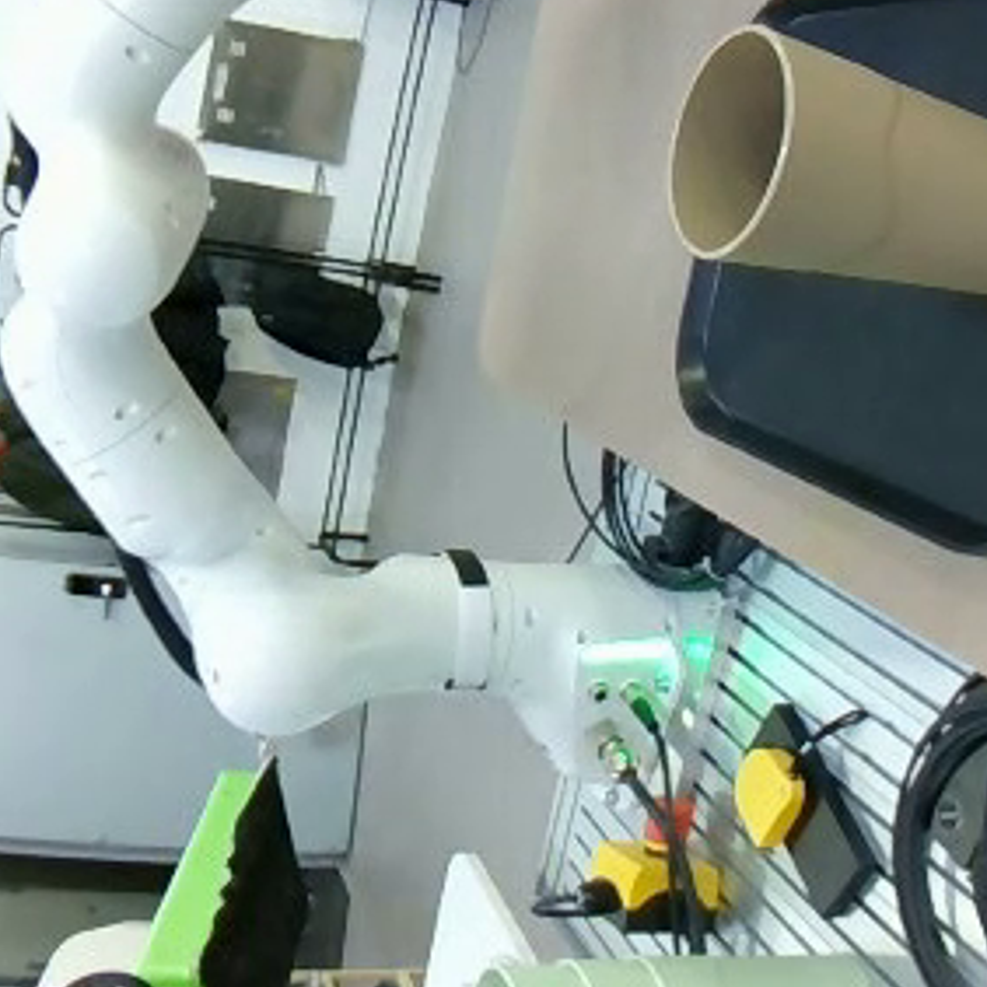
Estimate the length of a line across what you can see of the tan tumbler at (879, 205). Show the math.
Real size ≈ 7.3 cm
Endpoints: (867, 277), (900, 84)
Apparent size = √((900 - 867)² + (277 - 84)²) = 196 px
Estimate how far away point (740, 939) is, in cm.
90.7
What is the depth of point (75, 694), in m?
4.105
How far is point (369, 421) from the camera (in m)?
4.386
